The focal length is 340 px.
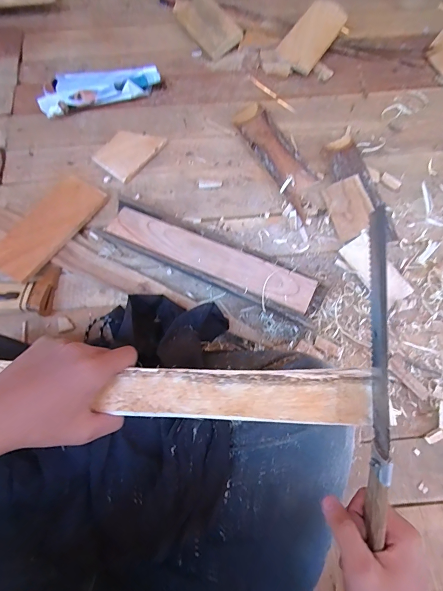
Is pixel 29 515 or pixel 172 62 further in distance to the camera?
pixel 172 62

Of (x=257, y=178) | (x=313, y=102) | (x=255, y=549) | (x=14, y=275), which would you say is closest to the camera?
(x=255, y=549)

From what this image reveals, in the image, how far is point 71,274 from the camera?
641mm

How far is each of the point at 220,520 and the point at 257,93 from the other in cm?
83.9

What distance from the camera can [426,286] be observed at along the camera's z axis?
629 mm

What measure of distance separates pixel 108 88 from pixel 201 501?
817 millimetres

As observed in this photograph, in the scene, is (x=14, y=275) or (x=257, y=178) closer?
(x=14, y=275)

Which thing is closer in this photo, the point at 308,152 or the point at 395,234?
the point at 395,234

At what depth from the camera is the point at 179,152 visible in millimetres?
740

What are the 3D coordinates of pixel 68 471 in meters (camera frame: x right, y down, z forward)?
(-0.168, 0.193, 0.372)

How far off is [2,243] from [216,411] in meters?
0.575

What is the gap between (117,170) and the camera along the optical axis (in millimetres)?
706

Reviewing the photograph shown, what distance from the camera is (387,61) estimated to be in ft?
2.737

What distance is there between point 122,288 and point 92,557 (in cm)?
40.2

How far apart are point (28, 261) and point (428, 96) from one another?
36.92 inches

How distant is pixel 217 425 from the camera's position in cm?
38.9

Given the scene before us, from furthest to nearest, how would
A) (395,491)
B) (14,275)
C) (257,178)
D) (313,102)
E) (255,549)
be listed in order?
1. (313,102)
2. (257,178)
3. (14,275)
4. (395,491)
5. (255,549)

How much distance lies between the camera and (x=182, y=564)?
34.5 cm

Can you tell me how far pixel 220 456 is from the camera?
376 millimetres

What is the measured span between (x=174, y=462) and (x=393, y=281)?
48.1 cm

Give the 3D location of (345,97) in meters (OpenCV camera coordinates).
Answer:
(0.291, -0.465, 0.795)

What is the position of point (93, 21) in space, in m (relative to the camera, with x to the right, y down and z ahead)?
(-0.325, -0.694, 0.861)

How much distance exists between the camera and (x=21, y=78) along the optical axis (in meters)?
0.807
